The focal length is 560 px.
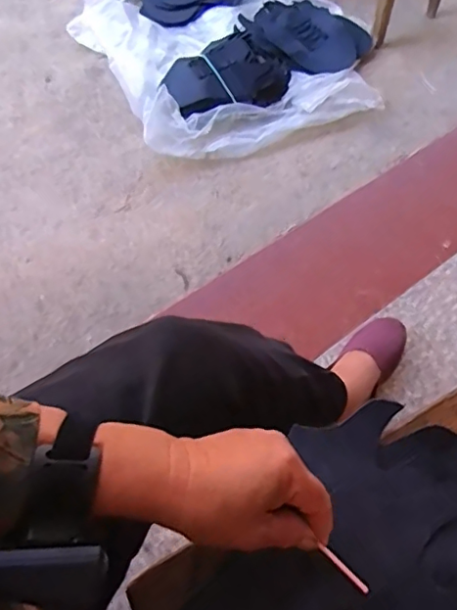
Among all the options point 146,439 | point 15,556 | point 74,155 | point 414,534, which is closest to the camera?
point 15,556

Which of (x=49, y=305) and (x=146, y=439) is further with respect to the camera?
(x=49, y=305)

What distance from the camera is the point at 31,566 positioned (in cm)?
33.6

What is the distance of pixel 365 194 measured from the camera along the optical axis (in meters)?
1.057

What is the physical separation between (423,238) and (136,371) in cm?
70.1

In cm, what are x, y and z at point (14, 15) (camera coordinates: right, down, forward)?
(-56.4, -76.2, 144.0)

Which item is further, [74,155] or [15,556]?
[74,155]

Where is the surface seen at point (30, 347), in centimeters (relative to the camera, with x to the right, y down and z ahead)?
(-32.6, 6.6, 97.5)

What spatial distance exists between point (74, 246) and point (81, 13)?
0.687m

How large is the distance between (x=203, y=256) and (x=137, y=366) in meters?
0.542

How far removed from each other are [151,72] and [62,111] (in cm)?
22.0

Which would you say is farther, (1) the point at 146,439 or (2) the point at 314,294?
(2) the point at 314,294

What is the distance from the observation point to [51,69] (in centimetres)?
130.6

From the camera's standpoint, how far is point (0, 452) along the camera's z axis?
1.065ft

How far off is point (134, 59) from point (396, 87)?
601 millimetres

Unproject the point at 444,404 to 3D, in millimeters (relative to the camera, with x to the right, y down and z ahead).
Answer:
(181, 82, 469)

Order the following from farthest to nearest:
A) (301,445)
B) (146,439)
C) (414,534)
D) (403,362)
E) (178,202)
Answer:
(178,202) > (403,362) > (301,445) > (414,534) > (146,439)

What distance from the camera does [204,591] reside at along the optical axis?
408 millimetres

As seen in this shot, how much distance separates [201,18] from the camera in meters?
1.372

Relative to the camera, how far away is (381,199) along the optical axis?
3.438 feet

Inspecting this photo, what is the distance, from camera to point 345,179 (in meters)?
1.083

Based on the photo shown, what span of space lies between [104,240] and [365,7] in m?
0.966

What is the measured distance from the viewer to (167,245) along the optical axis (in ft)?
3.406
